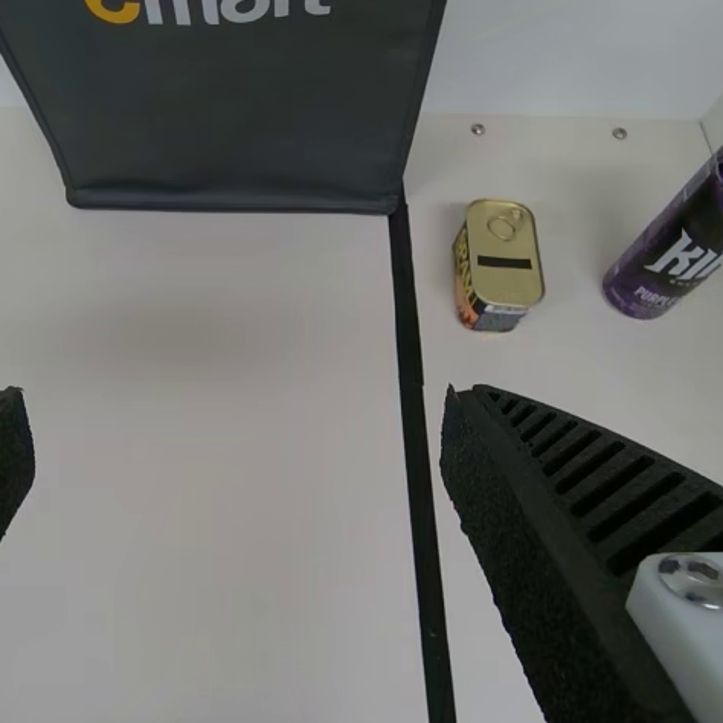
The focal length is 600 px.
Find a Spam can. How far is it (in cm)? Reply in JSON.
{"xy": [498, 255], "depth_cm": 47.2}
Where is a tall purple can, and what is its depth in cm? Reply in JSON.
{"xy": [717, 214], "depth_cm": 38.9}
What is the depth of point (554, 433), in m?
0.093
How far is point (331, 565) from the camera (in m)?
0.416
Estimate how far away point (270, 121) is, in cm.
45.7
